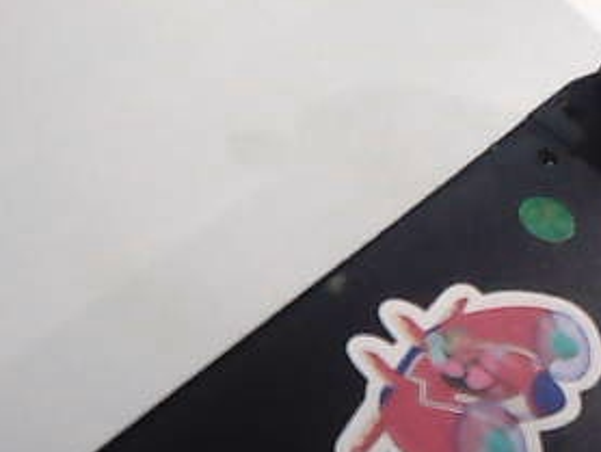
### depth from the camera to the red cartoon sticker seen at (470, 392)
I'd say 0.152 metres.

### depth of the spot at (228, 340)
I'd say 0.175 metres.

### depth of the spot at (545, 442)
I'd say 0.150 metres.

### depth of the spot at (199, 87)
I'd say 0.203 metres.

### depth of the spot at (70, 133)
I'd say 0.186 metres.

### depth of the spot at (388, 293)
I'd say 0.160 metres.

